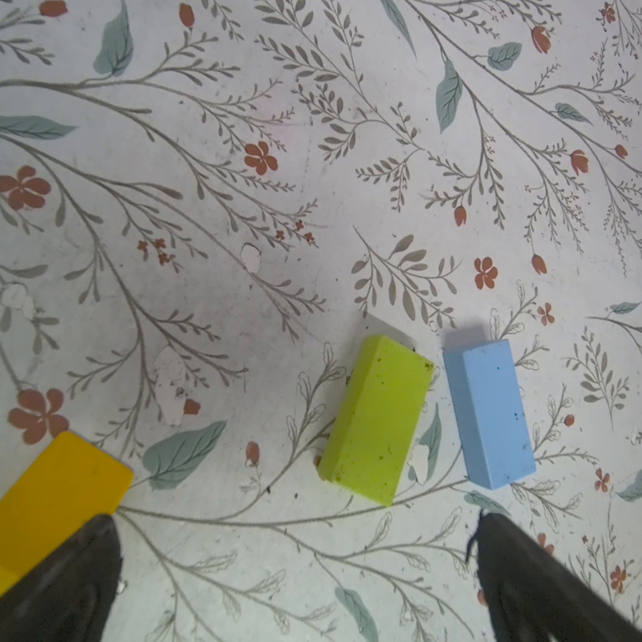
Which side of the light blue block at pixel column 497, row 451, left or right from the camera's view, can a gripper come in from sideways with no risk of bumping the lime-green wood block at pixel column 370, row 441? right
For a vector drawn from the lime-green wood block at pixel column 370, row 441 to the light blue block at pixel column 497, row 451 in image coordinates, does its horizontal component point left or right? right
